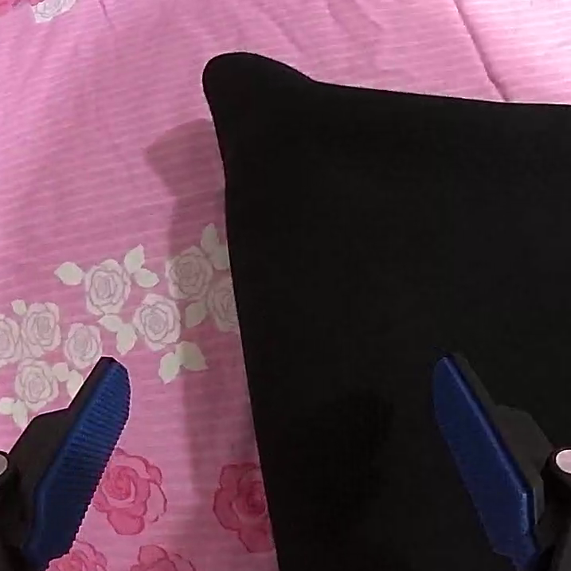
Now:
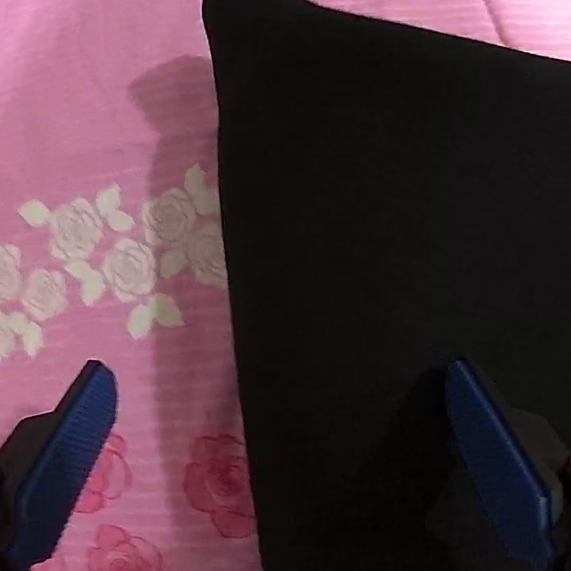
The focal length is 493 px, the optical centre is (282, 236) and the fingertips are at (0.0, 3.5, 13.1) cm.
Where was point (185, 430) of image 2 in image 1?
[213, 460]
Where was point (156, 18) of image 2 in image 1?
[165, 83]
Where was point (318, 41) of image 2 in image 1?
[308, 108]
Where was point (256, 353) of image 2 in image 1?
[262, 381]
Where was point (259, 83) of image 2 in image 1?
[258, 151]
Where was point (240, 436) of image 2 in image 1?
[257, 461]
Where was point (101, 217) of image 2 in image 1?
[129, 275]
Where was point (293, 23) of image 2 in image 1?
[285, 91]
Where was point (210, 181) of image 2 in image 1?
[222, 238]
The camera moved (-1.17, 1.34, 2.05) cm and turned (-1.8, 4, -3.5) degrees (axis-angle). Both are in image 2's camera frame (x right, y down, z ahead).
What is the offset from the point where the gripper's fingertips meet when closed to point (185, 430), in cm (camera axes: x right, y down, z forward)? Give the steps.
Match in image 1: (213, 460)
Lens distortion: too large to triangulate
Estimated depth ≈ 16.1 cm
Right of the camera ≈ -3.4 cm
Down from the camera ≈ 6.8 cm
From the fingertips = (right, down, depth) - fingertips = (-3.4, 6.8, 16.1) - (0.0, 3.5, 13.1) = (-3.4, 3.3, 3.0) cm
Between the fingers? no
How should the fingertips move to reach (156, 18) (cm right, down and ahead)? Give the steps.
Match in image 1: (165, 83)
Lens distortion: too large to triangulate
Estimated depth ≈ 21.1 cm
Right of the camera ≈ -6.0 cm
Down from the camera ≈ -10.3 cm
From the fingertips = (right, down, depth) - fingertips = (-6.0, -10.3, 21.1) - (0.0, 3.5, 13.1) = (-6.0, -13.8, 8.0) cm
Between the fingers? no
